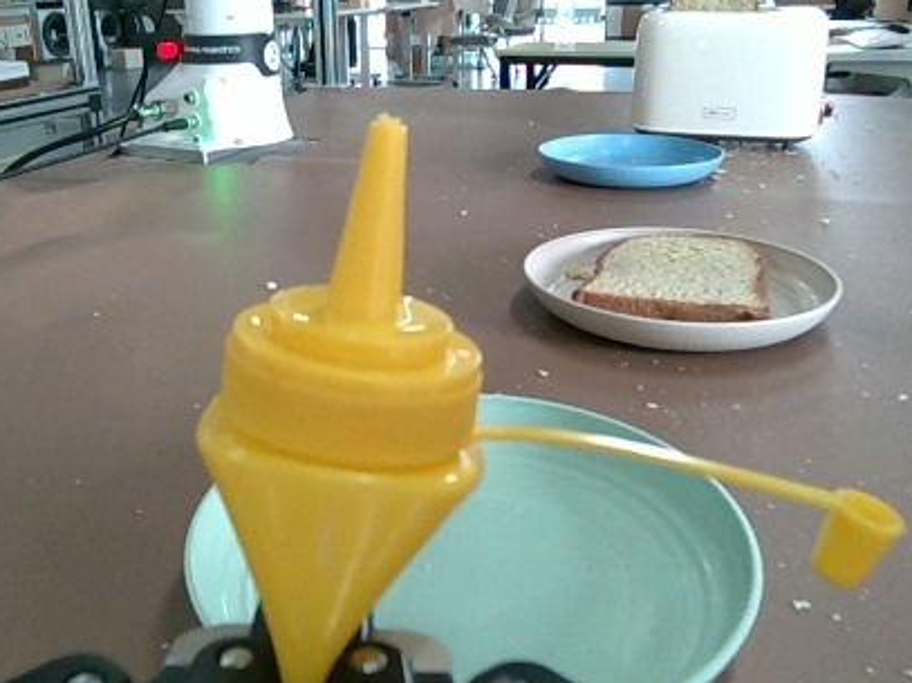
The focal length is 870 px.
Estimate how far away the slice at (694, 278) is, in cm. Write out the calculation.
Physical size ≈ 10.5 cm
Opposite edges: (596, 270), (766, 284)
Size in pixels = √((766 - 596)² + (284 - 270)²) = 171 px
Depth = focal length × physical size / size in pixels = 870 × 10.5 / 171 = 53.4 cm
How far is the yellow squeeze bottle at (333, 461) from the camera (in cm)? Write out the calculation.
Physical size ≈ 3.7 cm
Opposite edges: (214, 403), (445, 517)
Size in pixels = √((445 - 214)² + (517 - 403)²) = 258 px
Depth = focal length × physical size / size in pixels = 870 × 3.7 / 258 = 12.5 cm
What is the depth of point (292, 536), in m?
0.118
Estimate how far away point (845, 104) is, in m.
1.409
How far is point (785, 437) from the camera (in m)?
0.410
